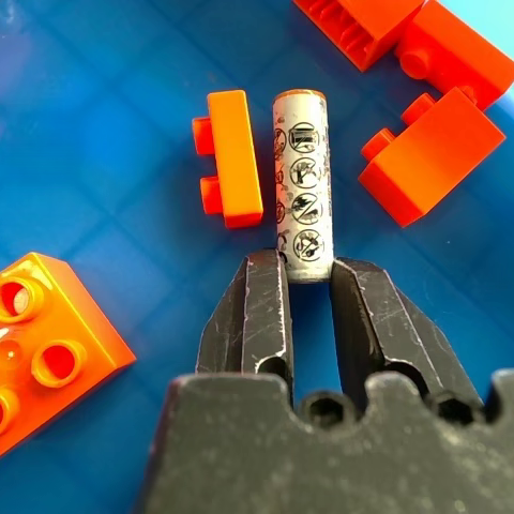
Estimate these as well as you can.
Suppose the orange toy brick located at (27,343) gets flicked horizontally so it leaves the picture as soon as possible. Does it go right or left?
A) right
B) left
B
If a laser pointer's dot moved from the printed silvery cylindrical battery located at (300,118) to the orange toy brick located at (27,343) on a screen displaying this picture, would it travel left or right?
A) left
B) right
A
